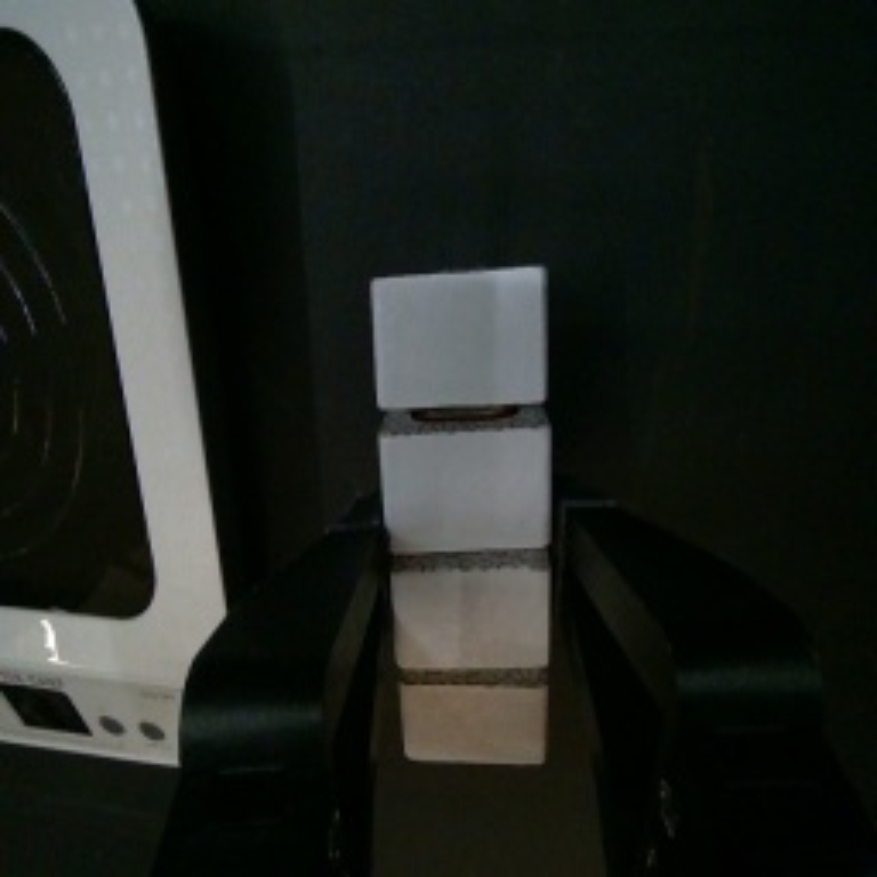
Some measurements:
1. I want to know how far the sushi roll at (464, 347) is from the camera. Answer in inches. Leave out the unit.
4.3
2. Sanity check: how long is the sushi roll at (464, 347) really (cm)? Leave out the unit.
3.4
